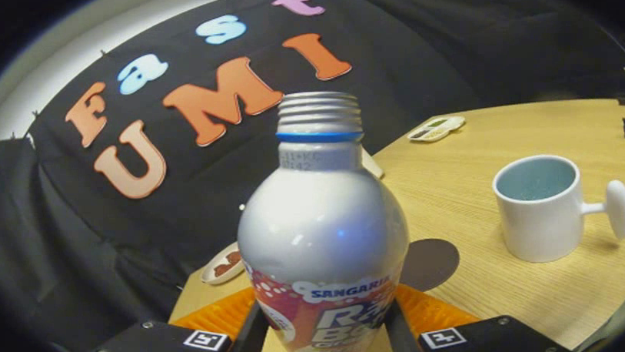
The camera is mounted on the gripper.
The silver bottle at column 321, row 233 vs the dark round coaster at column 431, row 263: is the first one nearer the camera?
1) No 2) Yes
2) Yes

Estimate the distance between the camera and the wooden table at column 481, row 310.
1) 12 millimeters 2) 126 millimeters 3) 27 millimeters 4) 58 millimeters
2) 126 millimeters

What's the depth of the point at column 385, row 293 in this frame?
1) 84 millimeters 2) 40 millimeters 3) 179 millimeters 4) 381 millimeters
1) 84 millimeters

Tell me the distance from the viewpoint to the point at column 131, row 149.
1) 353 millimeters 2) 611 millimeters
2) 611 millimeters

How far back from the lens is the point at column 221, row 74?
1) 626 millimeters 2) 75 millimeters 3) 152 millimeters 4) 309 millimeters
1) 626 millimeters

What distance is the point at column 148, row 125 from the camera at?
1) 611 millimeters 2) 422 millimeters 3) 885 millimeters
1) 611 millimeters

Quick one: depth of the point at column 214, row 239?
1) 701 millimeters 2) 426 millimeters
1) 701 millimeters

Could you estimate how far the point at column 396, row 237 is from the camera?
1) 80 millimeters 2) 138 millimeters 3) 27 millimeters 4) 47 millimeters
1) 80 millimeters

